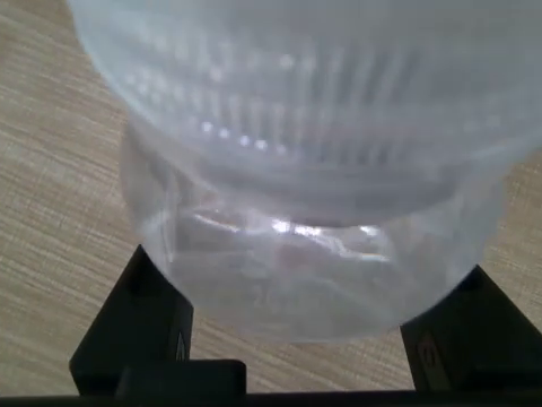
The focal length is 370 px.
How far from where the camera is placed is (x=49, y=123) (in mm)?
224

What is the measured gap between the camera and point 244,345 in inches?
7.89

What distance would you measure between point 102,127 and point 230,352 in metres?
0.153

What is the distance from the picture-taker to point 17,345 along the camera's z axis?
199mm

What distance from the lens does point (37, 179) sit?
217 millimetres

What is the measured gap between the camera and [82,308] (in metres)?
0.203

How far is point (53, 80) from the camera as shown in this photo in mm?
230

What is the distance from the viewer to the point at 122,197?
0.704 ft

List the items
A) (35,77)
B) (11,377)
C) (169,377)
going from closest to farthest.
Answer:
(169,377) → (11,377) → (35,77)

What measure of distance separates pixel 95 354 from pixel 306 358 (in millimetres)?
150

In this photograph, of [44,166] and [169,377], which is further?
[44,166]

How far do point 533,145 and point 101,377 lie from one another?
9.95 inches

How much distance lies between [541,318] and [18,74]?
342 mm

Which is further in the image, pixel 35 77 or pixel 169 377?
pixel 35 77

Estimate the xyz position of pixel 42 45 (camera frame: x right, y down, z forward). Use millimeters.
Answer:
(-150, -103, 235)

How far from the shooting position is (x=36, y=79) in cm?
23.0

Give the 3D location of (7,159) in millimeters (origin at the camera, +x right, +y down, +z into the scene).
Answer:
(-162, -27, 219)

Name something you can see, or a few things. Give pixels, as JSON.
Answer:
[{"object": "bottle", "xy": [311, 226]}]
